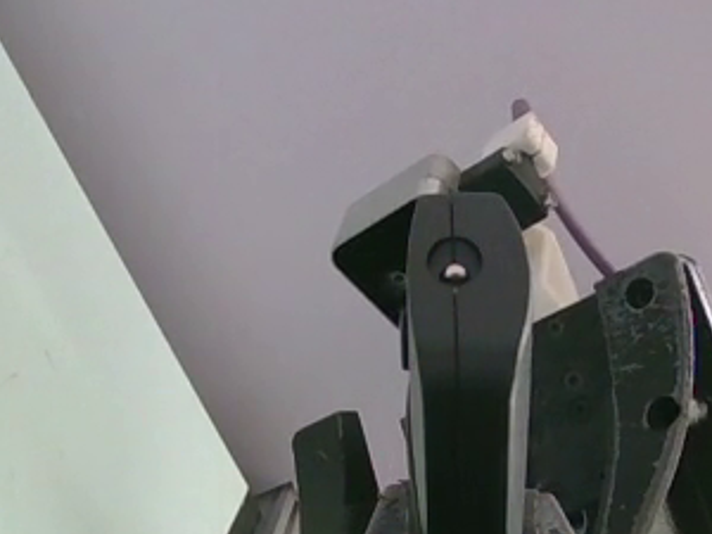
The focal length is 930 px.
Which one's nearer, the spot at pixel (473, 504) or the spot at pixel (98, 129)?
That's the spot at pixel (473, 504).

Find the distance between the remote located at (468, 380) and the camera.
Looks like 90 millimetres.

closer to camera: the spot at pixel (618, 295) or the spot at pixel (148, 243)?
The closer one is the spot at pixel (618, 295).

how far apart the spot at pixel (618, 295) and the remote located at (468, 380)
Best guess: 143 millimetres.

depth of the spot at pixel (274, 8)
It's roughly 715 millimetres from the lens.

